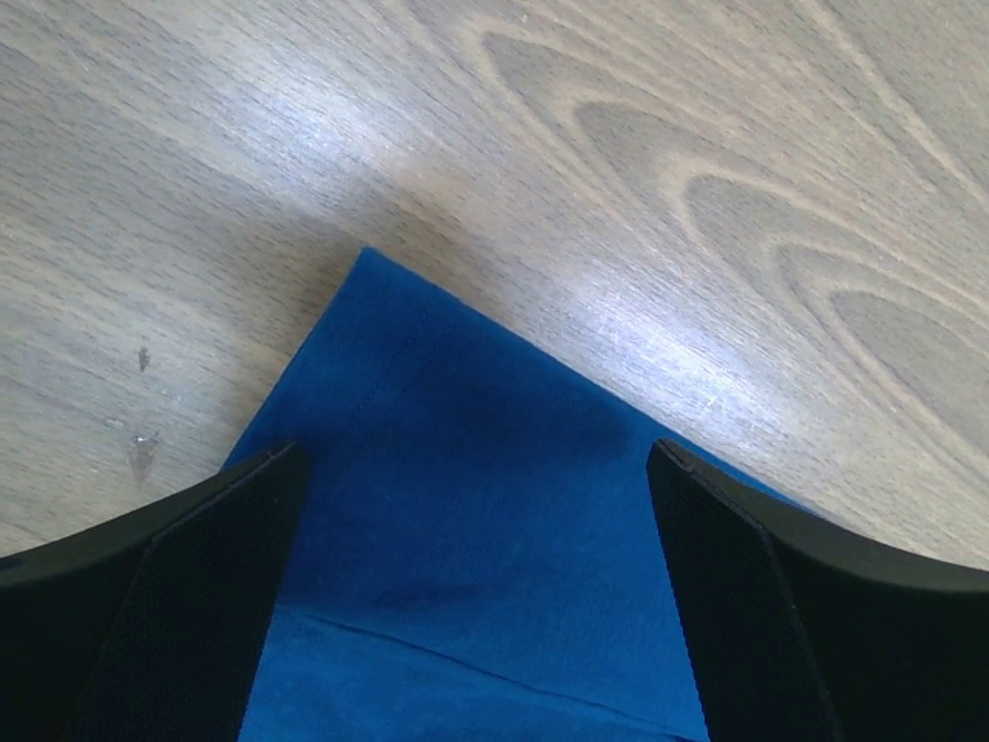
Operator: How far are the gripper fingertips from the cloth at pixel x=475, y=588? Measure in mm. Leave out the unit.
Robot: 46
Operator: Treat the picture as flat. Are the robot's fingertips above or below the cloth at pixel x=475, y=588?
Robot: above
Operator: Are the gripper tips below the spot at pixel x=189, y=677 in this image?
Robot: no
